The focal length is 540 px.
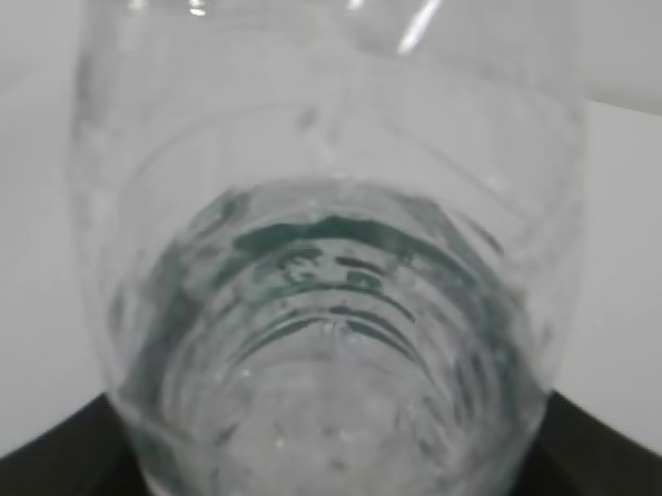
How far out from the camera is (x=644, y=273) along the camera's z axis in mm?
260

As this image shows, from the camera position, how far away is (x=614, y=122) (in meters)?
0.369

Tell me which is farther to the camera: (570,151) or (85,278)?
(570,151)

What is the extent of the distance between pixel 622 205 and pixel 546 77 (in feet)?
0.440

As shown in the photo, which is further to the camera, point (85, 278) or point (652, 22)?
point (652, 22)

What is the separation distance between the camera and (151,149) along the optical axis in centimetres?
31.0

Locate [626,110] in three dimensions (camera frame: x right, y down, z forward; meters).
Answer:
(0.208, -0.097, 0.384)

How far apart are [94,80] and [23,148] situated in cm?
8.2

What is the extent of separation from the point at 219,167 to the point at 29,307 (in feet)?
0.404

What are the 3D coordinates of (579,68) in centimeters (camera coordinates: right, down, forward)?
(17.7, -12.9, 39.0)

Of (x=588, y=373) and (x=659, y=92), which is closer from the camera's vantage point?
(x=588, y=373)

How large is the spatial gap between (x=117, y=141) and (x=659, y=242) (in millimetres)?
296

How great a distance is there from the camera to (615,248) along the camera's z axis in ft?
0.894

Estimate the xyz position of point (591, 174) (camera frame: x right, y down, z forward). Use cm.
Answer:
(15.2, -4.3, 32.1)

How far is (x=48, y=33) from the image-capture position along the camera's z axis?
423 mm

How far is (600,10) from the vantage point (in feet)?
1.189

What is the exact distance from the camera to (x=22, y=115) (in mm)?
332

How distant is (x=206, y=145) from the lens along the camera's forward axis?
319 millimetres

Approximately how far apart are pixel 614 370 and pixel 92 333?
8.06 inches

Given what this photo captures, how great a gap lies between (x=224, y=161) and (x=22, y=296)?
0.126 metres

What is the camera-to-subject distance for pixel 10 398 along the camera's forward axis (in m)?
0.193
